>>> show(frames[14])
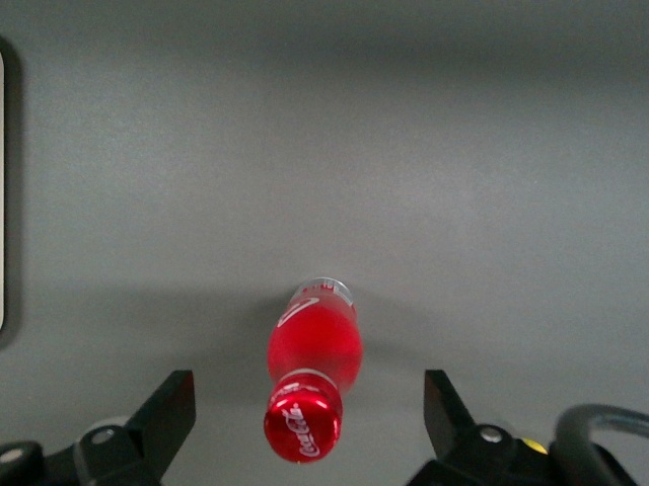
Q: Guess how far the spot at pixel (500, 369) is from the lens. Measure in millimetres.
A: about 320 millimetres
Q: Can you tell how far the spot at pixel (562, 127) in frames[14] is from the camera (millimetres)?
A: about 307 millimetres
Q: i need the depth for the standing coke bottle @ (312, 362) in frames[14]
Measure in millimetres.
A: about 162 millimetres
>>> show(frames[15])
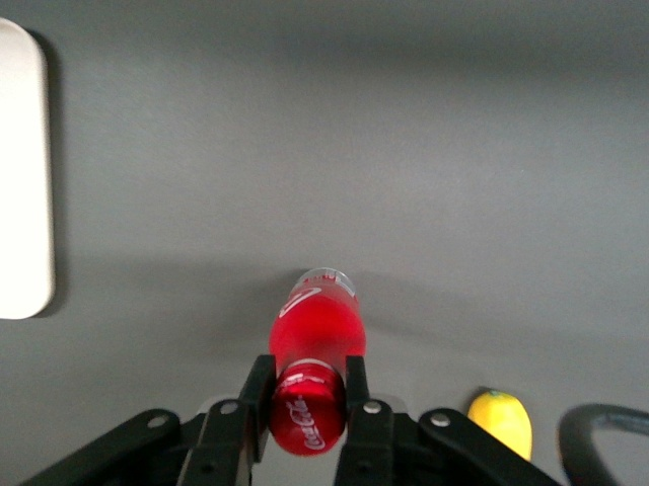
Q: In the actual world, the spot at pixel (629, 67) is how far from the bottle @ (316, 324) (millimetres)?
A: about 360 millimetres
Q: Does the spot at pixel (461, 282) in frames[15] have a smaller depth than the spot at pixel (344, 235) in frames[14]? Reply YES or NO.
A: NO
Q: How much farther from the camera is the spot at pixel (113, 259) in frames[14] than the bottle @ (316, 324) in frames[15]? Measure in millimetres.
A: 136 millimetres
